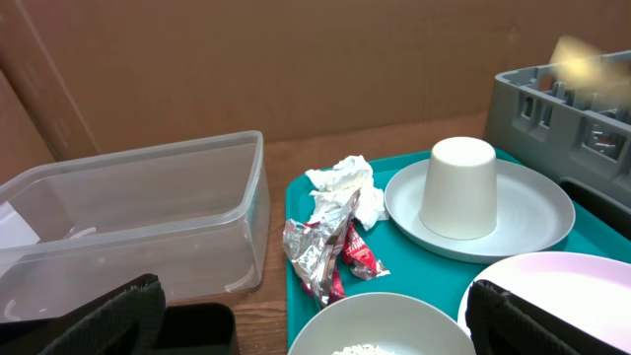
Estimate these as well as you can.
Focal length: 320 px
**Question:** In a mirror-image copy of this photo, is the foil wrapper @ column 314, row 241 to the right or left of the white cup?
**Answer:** right

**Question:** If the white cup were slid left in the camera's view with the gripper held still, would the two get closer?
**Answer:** yes

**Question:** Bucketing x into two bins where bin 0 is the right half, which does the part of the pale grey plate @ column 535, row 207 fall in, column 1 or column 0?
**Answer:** column 0

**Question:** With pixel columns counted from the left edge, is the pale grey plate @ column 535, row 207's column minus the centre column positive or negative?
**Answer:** positive

